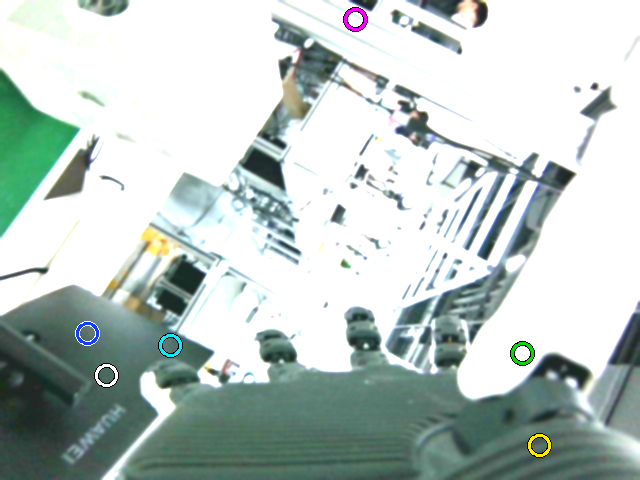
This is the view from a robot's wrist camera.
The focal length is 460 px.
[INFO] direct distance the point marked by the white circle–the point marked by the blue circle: 9.1 centimeters
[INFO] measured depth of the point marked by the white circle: 67.6 centimeters
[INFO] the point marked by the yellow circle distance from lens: 8.0 centimeters
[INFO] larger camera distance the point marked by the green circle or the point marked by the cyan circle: the point marked by the cyan circle
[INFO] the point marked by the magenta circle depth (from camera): 58.2 centimeters
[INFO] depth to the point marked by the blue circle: 72.8 centimeters
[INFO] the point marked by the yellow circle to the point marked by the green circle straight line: 1.7 centimeters
